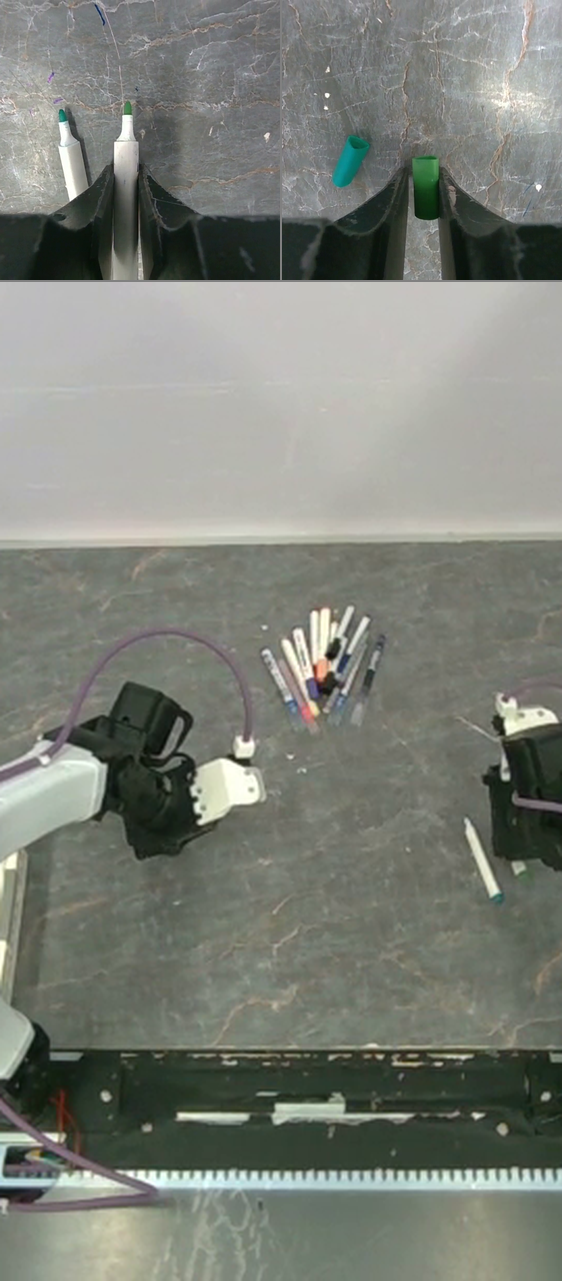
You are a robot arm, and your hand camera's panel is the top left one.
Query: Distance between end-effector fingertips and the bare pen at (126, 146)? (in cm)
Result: The separation between the fingertips and the bare pen at (126, 146) measures 2.5 cm.
